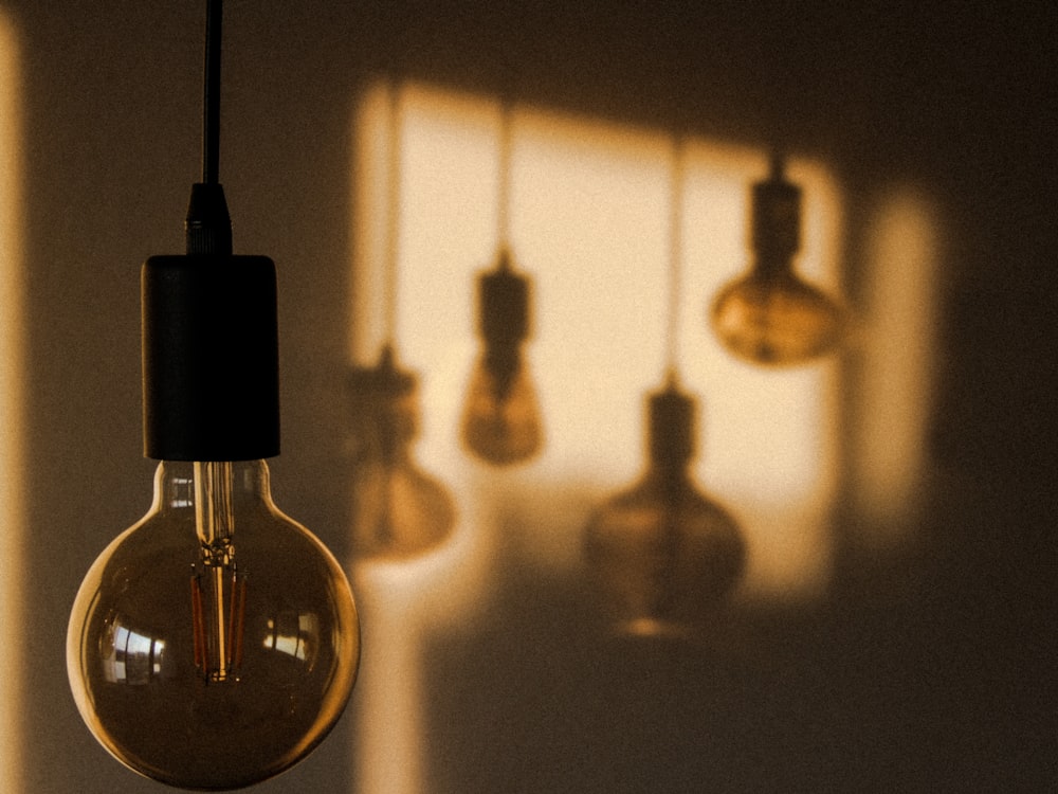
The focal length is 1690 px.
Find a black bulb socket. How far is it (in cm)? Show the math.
Location: (211, 346)
Edge pixels: (206, 185), (213, 458)
Span in pixels = sqrt((213 - 206)**2 + (458 - 185)**2) = 273 px
Real span ~ 9.0 cm
Distance from the camera = focal length * real span / span in pixels = 1690 * 9.0 / 273 = 55.7 cm
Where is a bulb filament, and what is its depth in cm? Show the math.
Location: (217, 578)
Edge pixels: (213, 462), (219, 680)
Span in pixels = sqrt((219 - 213)**2 + (680 - 462)**2) = 218 px
Real span ~ 7.2 cm
Distance from the camera = focal length * real span / span in pixels = 1690 * 7.2 / 218 = 55.8 cm
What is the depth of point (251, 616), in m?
0.561
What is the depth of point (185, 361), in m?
0.556
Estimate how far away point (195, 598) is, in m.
0.558
